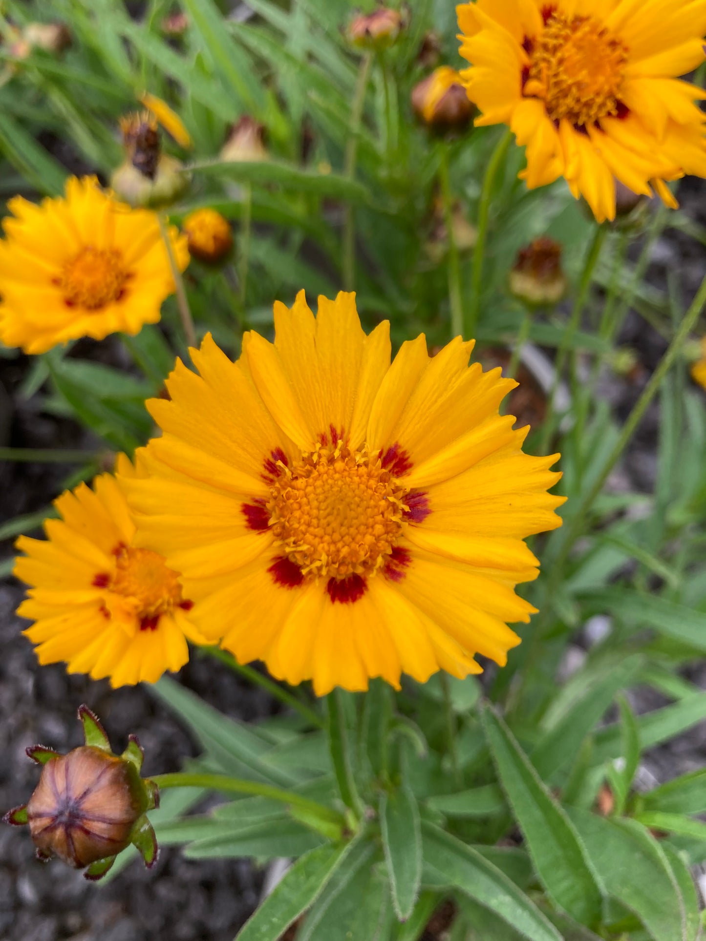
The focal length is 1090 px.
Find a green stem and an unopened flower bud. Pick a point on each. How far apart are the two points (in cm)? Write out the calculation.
Green stem: at (352, 171), depth ≈ 20.3 cm
Unopened flower bud: at (539, 274), depth ≈ 18.9 cm
Gap in the image plane ≈ 3.9 cm
Depth gap = 20.3 - 18.9 = 1.4 cm
Straight-line distance = √(gap in the image plane² + depth gap²) = √(3.9² + 1.4²) = 4.1 cm
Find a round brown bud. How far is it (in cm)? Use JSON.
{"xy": [85, 806], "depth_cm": 12.9}
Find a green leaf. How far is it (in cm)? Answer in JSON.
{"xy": [545, 829], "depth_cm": 16.5}
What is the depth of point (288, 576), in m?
0.144
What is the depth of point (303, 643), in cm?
13.4
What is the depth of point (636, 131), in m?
0.156
